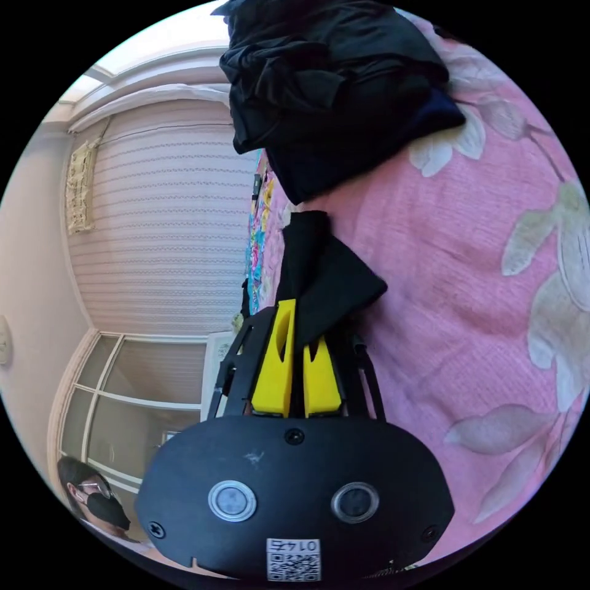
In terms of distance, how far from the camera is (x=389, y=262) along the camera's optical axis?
96mm

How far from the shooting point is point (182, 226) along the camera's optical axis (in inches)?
51.51

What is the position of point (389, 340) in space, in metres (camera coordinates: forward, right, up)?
(0.096, 0.058, -0.023)

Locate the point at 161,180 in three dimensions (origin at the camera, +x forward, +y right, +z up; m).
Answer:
(1.009, -1.174, 1.057)

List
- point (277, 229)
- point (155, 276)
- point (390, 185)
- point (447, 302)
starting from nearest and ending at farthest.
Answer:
point (447, 302)
point (390, 185)
point (277, 229)
point (155, 276)

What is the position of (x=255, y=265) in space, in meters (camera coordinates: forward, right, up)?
(0.870, -0.209, 0.191)

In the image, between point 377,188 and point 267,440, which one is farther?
point 377,188

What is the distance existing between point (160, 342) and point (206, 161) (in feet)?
6.789

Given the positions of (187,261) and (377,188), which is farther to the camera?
(187,261)

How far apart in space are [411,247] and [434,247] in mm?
15

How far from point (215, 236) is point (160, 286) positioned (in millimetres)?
811

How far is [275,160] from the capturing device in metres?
0.165

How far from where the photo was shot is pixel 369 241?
112 millimetres

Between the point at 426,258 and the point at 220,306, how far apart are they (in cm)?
205.7

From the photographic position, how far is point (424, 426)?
0.204ft

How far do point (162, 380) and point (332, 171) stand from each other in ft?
9.624

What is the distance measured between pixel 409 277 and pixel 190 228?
69.66 inches

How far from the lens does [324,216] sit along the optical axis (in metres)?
0.164

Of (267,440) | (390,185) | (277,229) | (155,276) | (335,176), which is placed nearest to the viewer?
(267,440)

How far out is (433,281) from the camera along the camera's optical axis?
7.0cm

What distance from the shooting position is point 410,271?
0.082m

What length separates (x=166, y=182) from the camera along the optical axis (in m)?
1.034
